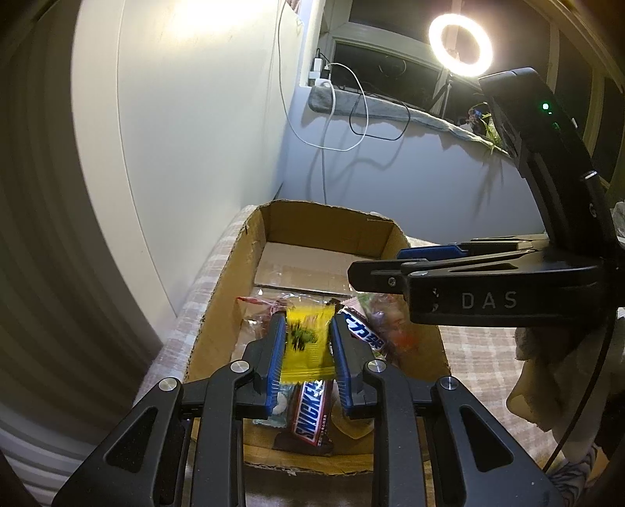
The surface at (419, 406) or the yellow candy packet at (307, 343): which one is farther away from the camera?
yellow candy packet at (307, 343)

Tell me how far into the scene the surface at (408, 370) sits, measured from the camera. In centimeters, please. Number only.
18.3

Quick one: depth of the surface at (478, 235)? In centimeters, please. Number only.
78.0

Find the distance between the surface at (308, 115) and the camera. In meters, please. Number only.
0.616

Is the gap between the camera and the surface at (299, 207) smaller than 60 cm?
Yes.

